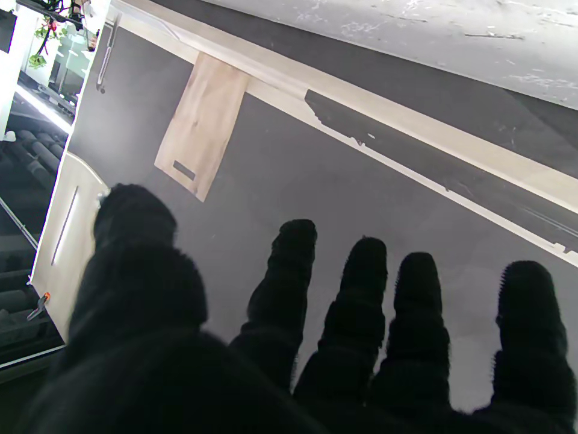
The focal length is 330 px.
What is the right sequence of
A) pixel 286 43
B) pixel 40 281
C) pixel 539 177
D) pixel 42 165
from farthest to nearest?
pixel 42 165 > pixel 40 281 > pixel 286 43 > pixel 539 177

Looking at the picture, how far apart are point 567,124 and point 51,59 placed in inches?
136.86

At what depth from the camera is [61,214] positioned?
3.041ft

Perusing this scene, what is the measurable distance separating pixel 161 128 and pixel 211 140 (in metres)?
0.173

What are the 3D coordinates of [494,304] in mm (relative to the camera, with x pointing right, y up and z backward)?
(286, -121, -447)

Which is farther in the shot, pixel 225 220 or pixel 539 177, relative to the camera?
pixel 225 220

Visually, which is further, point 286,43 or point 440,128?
point 286,43

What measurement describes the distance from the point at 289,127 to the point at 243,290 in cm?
33.2

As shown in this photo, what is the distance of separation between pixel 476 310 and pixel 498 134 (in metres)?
0.247

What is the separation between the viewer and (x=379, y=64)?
523mm

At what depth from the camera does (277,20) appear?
57.5 cm

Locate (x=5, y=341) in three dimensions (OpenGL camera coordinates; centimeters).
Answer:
(-102.8, -45.1, -122.4)

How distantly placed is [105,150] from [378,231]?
79.1 centimetres

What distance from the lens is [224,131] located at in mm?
716

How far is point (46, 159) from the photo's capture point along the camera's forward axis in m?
2.362

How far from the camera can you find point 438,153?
18.95 inches

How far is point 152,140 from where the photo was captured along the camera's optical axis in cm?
83.0

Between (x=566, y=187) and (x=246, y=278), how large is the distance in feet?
1.735

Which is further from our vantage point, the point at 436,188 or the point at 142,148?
the point at 142,148

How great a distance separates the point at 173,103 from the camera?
80.1 centimetres

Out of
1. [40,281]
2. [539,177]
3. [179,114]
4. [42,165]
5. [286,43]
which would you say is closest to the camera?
[539,177]

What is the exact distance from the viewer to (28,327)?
1.296 metres

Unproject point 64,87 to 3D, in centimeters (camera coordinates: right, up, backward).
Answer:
(-195.2, 112.1, -288.8)
